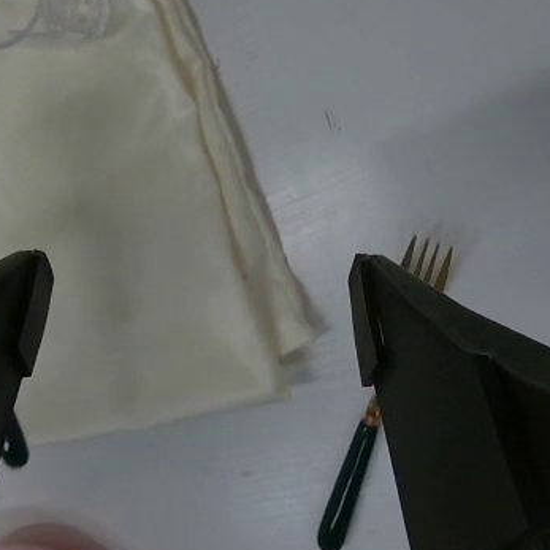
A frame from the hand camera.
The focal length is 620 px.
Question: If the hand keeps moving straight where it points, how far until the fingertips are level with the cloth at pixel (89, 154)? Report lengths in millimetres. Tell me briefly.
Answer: 186 millimeters or so.

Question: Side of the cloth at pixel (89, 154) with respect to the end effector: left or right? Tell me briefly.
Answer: I'm going with left.

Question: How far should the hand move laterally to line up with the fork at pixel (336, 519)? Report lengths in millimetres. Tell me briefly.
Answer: It comes to 69 millimeters right.

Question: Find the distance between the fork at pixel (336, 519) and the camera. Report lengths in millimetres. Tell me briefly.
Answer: Roughly 339 millimeters.

